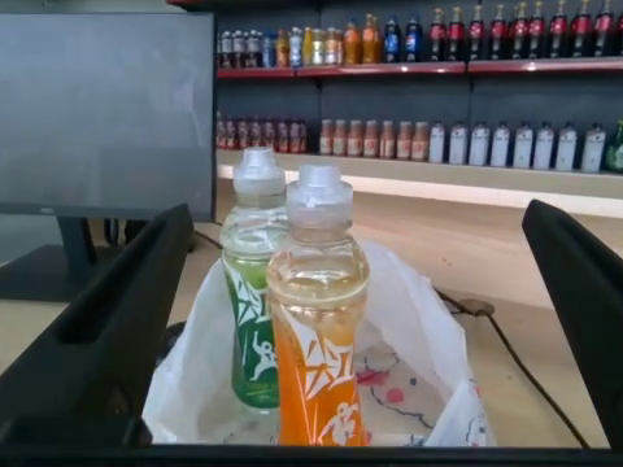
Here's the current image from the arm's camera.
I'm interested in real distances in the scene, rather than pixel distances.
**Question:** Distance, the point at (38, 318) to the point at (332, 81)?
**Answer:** 183.0 centimeters

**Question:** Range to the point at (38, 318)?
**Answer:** 57.0 centimeters

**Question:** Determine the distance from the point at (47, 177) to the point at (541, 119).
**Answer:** 186.3 centimeters

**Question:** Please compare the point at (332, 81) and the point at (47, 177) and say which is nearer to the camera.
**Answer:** the point at (47, 177)

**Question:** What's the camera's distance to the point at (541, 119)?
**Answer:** 180.6 centimeters

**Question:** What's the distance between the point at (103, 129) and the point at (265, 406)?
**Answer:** 46.2 centimeters

